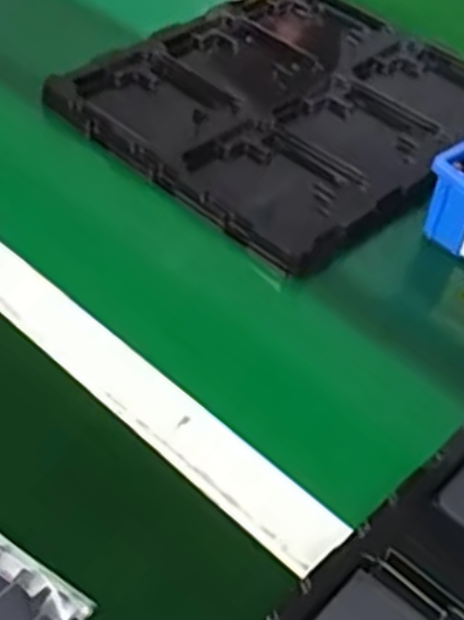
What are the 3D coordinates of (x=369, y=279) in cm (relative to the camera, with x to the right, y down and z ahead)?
(10.4, -2.2, 69.9)

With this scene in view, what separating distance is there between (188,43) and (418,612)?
554mm

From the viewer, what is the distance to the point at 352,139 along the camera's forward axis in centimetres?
74.5

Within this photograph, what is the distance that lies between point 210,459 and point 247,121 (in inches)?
13.18

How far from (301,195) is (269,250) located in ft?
0.206

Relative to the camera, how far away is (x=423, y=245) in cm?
68.1

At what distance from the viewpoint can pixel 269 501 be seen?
0.494 m

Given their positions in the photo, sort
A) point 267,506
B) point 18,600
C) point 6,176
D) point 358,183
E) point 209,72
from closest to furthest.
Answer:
point 18,600
point 267,506
point 358,183
point 209,72
point 6,176

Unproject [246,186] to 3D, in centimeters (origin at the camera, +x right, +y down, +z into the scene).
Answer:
(1.0, -9.3, 68.6)

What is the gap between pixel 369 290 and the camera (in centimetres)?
69.9

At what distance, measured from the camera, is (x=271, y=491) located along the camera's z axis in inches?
19.69

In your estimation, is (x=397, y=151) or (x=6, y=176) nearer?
(x=397, y=151)

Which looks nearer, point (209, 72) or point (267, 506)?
point (267, 506)

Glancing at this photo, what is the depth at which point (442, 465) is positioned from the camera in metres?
0.515

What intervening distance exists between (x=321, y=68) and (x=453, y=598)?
513 millimetres

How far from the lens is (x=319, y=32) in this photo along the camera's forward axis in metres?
0.859

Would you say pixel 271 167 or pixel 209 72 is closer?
pixel 271 167

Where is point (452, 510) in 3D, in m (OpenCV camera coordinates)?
(0.119, 0.110, 0.497)

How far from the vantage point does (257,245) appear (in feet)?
2.093

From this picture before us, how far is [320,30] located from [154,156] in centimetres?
26.1

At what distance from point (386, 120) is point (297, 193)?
141 millimetres

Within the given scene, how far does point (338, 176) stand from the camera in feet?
2.297

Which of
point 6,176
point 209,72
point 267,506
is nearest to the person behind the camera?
point 267,506
